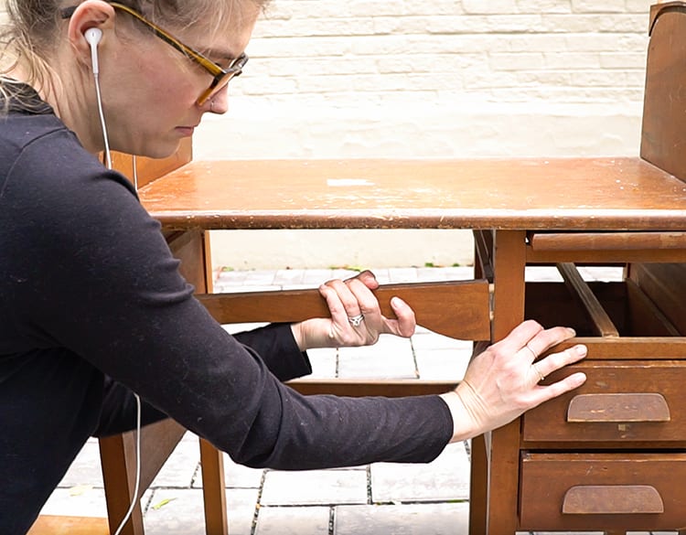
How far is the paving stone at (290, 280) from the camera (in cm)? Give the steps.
Edges: (274, 279), (302, 279)
Real size ~ 17.8 cm
Size in pixels = 302 - 274 = 28 px
Focal length ~ 740 px
Depth = focal length * real size / size in pixels = 740 * 17.8 / 28 = 470.4 cm
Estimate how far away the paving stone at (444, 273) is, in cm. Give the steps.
Edges: (417, 275), (474, 273)
Real size ~ 35.7 cm
Size in pixels = sqrt((474 - 417)**2 + (275 - 273)**2) = 57 px
Depth = focal length * real size / size in pixels = 740 * 35.7 / 57 = 463.5 cm
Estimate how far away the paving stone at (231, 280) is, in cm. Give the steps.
Edges: (213, 279), (246, 279)
Real size ~ 20.7 cm
Size in pixels = 246 - 213 = 33 px
Depth = focal length * real size / size in pixels = 740 * 20.7 / 33 = 464.2 cm
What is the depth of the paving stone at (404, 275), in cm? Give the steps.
Edges: (388, 276), (417, 274)
Real size ~ 18.3 cm
Size in pixels = sqrt((417 - 388)**2 + (276 - 274)**2) = 29 px
Depth = focal length * real size / size in pixels = 740 * 18.3 / 29 = 467.0 cm
